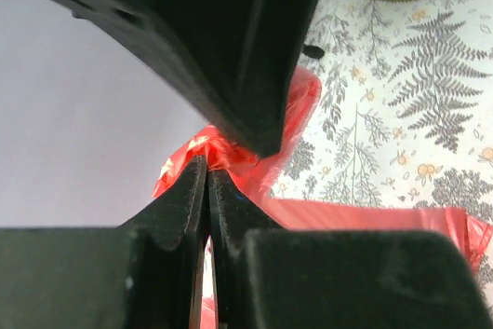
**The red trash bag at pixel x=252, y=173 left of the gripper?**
Nope.

